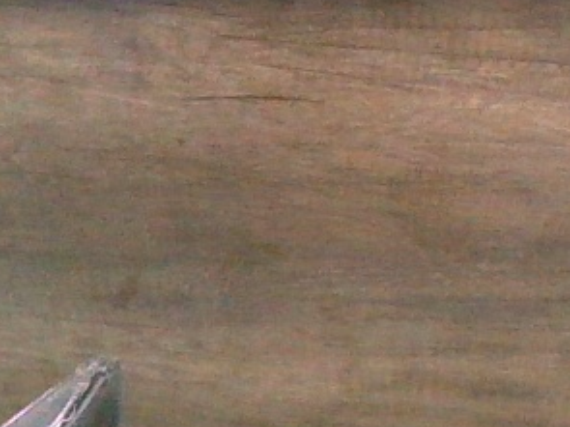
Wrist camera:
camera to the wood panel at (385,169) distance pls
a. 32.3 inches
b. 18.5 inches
b.
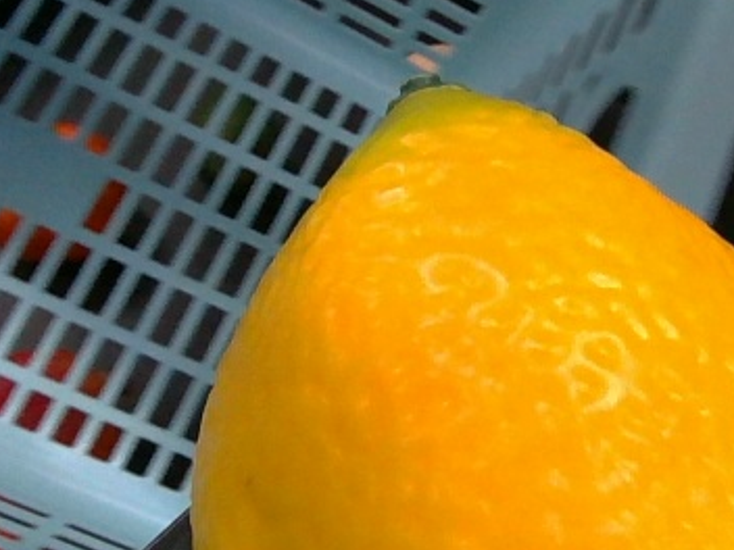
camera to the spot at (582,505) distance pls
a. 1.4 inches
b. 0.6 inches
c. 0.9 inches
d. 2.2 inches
d.
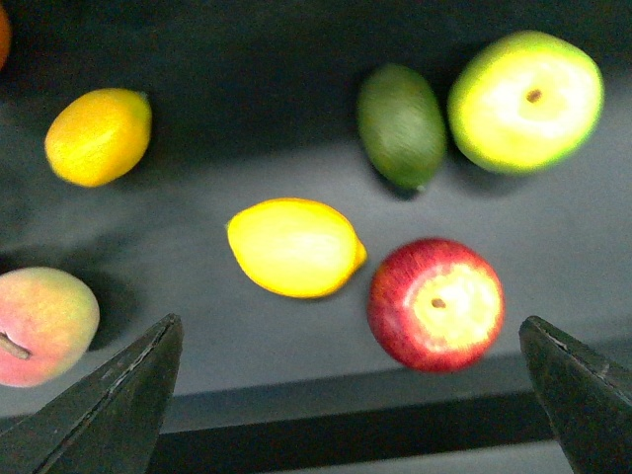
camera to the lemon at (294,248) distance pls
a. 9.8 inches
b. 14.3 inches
a.
